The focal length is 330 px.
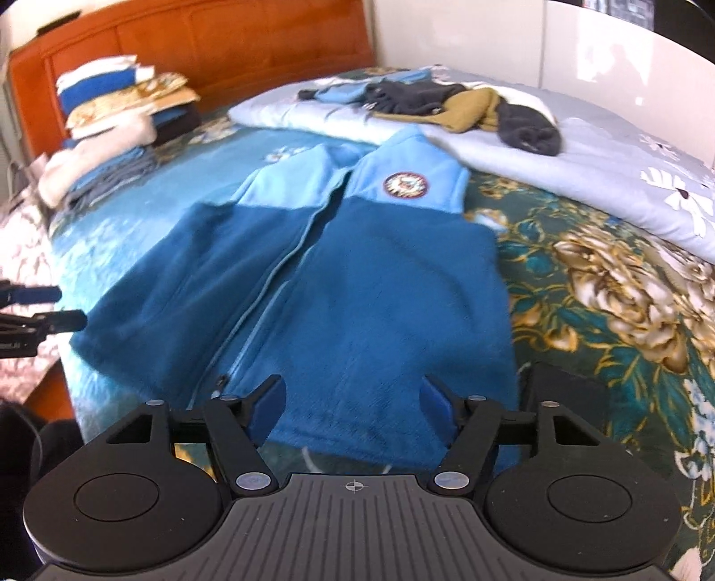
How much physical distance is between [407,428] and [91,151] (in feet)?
2.824

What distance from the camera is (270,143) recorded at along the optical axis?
70.7 cm

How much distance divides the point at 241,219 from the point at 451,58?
183.0 cm

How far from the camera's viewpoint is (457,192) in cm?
38.9

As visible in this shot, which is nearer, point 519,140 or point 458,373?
point 458,373

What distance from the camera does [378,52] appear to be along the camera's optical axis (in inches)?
67.60

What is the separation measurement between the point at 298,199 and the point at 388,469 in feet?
1.117

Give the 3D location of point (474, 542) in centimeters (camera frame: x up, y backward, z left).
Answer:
(-3.7, -4.0, -1.9)

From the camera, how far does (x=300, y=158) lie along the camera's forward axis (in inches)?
18.23

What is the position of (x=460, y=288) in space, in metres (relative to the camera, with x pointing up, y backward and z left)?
(0.015, -0.269, -0.089)

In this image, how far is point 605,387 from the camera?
210 millimetres

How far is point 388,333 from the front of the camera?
252 millimetres

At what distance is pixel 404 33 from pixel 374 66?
32.7cm

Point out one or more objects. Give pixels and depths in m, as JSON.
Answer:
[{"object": "fleece jacket", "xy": [313, 277], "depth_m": 0.312}]

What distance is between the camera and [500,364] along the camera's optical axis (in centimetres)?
21.1

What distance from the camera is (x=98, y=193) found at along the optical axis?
0.598m

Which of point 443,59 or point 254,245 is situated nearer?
point 254,245
